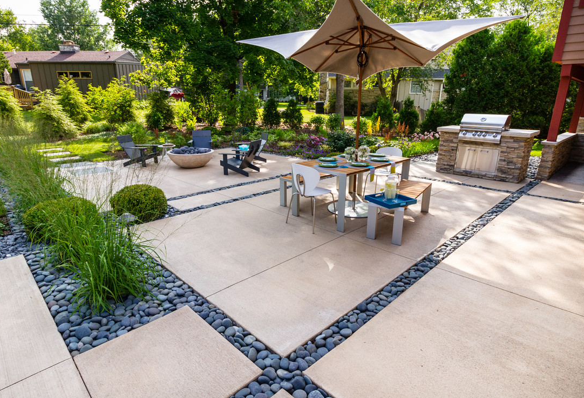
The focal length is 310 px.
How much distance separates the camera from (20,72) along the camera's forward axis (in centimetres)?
2644

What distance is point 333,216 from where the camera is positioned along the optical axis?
4548mm

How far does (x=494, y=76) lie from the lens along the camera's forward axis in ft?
35.0

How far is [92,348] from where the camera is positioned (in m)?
2.12

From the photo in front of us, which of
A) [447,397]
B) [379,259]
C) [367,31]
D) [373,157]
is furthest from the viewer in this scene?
[373,157]

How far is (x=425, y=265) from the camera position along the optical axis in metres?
3.27

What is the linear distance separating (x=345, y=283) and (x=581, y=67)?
8.45 meters

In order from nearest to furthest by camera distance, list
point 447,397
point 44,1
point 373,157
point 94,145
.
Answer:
point 447,397, point 373,157, point 94,145, point 44,1

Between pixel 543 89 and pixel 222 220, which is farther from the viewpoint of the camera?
pixel 543 89

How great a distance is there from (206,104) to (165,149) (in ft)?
15.8

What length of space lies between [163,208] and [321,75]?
22.5 m

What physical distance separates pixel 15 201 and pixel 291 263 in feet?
13.3

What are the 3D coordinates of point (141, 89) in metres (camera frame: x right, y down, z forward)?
(-11.70, -8.51, 23.58)

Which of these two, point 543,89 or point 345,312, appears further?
point 543,89

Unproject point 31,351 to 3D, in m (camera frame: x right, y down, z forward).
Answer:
(-1.74, 1.02, 2.07)

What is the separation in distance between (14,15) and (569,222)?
136 ft

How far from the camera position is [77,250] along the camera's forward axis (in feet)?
8.75

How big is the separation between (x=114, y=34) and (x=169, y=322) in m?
11.7

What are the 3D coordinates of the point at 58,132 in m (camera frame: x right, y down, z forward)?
(-8.01, -2.29, 10.40)

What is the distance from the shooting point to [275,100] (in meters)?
12.5

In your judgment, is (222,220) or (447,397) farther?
(222,220)

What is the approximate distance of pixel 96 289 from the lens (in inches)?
98.0

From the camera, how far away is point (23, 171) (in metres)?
3.80
